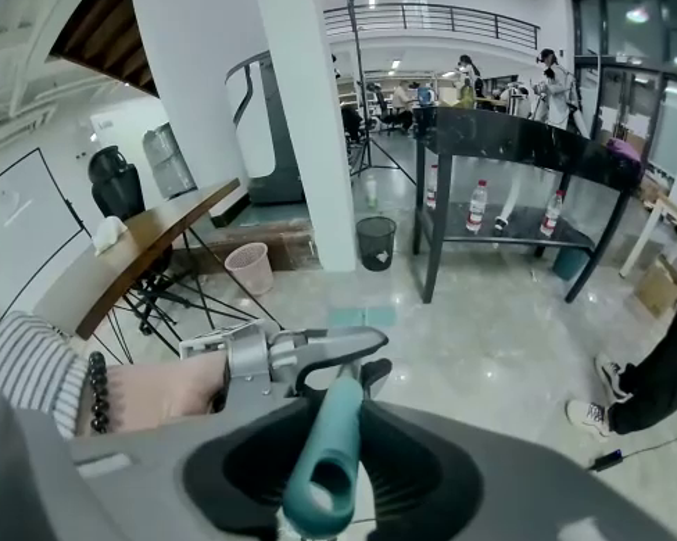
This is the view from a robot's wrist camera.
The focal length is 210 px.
### Which one is more distant from the lens: the spot at pixel (423, 205) or the spot at pixel (287, 190)?
The spot at pixel (287, 190).

### Is the bin at (376, 243) at less than 2000mm from the camera? (Y/N)
Y.

### If I'm looking through this camera, how far away is the spot at pixel (502, 143)? Use mm.
512mm.

### Ranking the spot at pixel (215, 355) and the spot at pixel (315, 283) by distance from the camera, which comes out farther?
The spot at pixel (315, 283).

### What's the range from the camera to the spot at pixel (232, 369)? Use mm.
125mm.

### what's the real distance the bin at (376, 243) to the spot at pixel (149, 397)
Use mm.
1151mm.

### Let me know the depth of the spot at pixel (149, 397). Use mm.
87mm.

